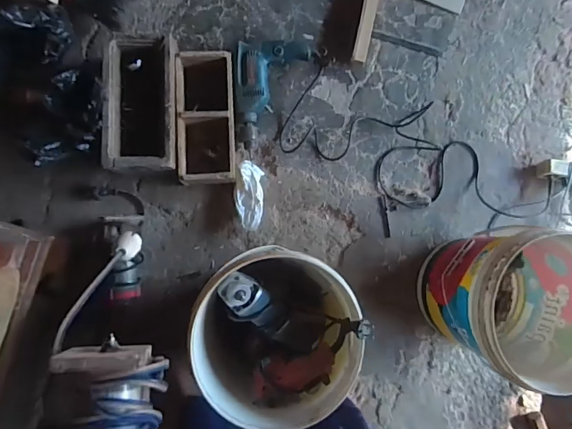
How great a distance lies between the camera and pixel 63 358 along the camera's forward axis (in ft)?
1.391

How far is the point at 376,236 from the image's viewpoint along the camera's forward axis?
3.879 ft

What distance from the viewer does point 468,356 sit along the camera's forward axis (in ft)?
3.906

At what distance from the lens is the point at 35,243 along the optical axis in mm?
884

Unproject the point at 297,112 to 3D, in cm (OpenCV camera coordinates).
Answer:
(2.9, -26.2, 118.0)

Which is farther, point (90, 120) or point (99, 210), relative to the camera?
point (99, 210)

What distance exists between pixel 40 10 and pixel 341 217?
32.39 inches

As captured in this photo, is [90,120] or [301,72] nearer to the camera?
[90,120]

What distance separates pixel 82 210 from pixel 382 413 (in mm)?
896

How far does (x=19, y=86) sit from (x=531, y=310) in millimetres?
1336

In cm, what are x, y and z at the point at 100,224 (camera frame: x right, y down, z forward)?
(-40.4, 2.2, 102.8)

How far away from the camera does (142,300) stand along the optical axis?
1.109 meters

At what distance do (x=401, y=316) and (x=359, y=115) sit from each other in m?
0.533

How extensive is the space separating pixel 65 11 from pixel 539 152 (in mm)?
1242

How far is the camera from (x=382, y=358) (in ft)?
3.857

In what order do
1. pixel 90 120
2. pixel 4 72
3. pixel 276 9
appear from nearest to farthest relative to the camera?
pixel 90 120, pixel 4 72, pixel 276 9

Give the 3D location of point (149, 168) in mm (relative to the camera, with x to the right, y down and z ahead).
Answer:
(-299, -102, 1022)

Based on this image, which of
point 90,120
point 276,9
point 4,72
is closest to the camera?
point 90,120

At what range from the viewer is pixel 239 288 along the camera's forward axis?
819 mm

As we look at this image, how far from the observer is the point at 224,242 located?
45.53 inches

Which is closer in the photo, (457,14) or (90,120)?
(90,120)

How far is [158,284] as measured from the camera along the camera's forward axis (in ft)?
3.689

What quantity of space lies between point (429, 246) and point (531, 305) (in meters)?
0.281
